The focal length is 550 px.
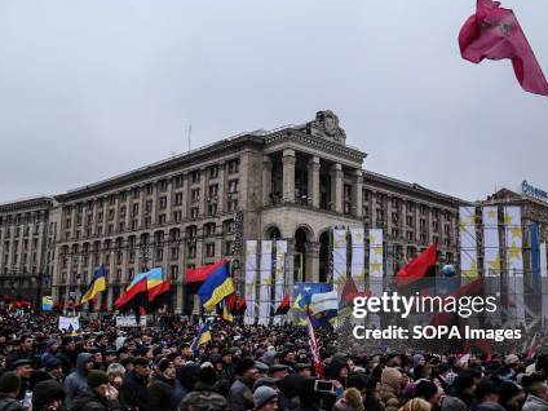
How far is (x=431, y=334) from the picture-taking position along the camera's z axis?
13.5 metres

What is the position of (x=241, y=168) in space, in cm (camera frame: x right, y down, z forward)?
(-375, -417, 6261)

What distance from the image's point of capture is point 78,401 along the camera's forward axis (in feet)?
20.2

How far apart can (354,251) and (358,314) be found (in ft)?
89.2

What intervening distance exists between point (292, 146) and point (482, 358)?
47.4m

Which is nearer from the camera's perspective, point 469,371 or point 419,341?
point 469,371

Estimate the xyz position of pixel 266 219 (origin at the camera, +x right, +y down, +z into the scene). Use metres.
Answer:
(-0.78, 1.52, 60.76)

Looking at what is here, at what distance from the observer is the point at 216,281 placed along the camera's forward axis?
26213mm

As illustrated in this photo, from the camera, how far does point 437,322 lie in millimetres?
13811

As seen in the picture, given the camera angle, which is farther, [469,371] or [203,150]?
[203,150]

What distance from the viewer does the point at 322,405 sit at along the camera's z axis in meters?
6.21

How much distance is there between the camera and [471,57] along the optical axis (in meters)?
12.3

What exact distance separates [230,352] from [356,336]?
143 inches

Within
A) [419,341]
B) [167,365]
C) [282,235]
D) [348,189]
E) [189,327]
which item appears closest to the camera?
[167,365]

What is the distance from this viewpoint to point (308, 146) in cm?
6200

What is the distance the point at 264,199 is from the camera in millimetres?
62411

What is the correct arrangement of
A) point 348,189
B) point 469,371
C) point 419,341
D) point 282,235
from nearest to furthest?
1. point 469,371
2. point 419,341
3. point 282,235
4. point 348,189

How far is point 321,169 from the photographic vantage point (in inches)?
2608

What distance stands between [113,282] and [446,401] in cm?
7787

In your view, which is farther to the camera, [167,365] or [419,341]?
[419,341]

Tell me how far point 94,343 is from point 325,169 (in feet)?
170

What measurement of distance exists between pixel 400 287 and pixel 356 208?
1977 inches

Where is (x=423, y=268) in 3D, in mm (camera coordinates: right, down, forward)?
(4749, 2000, 17440)
